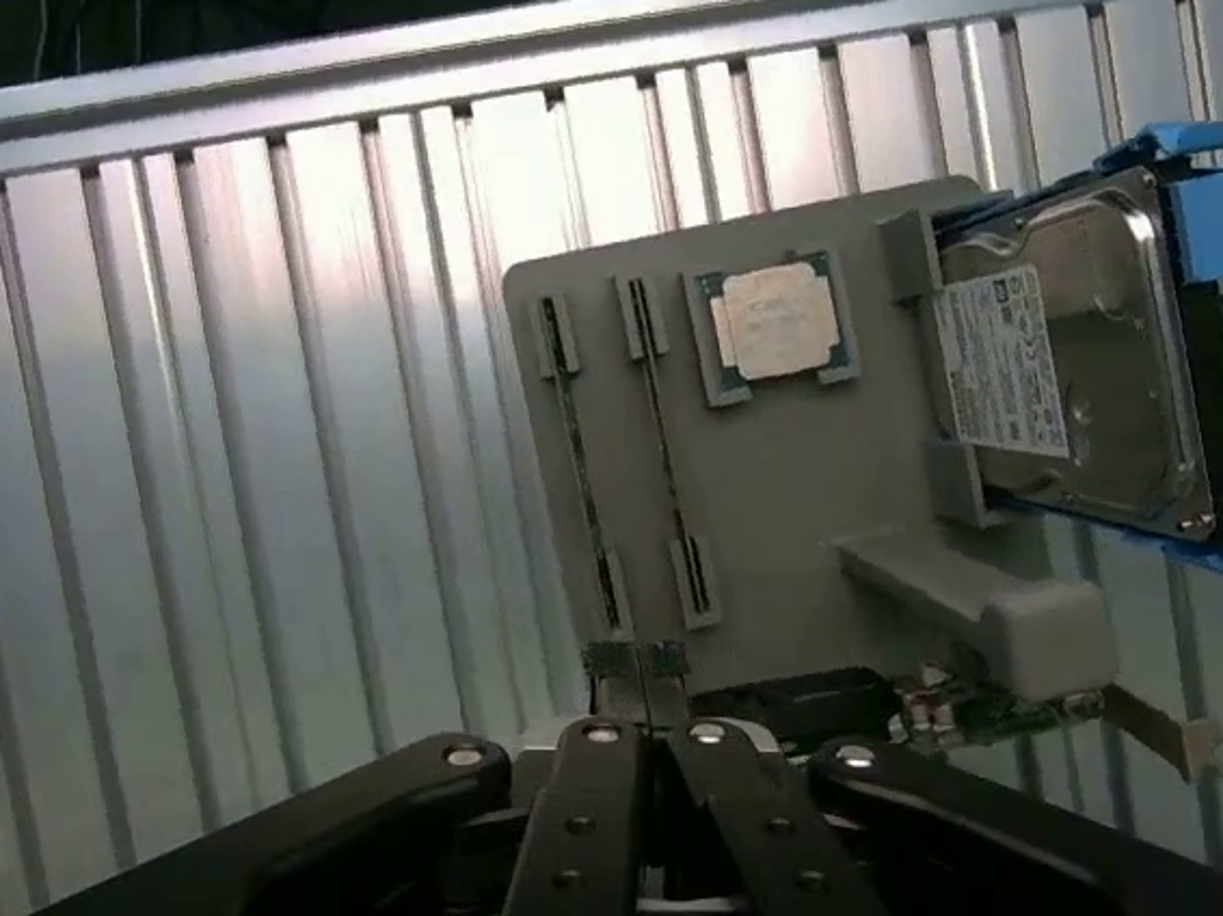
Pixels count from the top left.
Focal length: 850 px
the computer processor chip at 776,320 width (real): 51 mm.
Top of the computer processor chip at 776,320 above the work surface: 23 mm.
